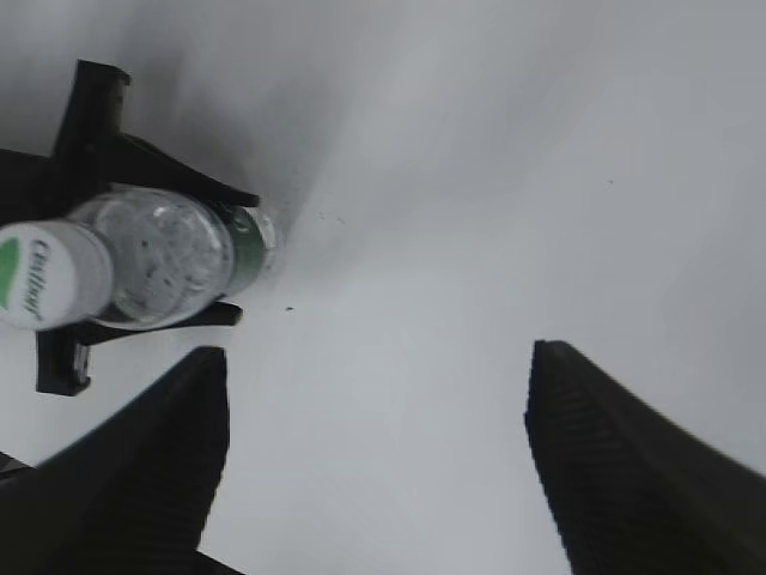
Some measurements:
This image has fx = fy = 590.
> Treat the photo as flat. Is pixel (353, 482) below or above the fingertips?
below
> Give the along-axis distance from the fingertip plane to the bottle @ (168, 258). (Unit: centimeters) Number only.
10.6
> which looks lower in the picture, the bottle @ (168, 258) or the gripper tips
the gripper tips
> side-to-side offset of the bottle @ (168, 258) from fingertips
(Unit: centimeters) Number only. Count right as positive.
-7.8
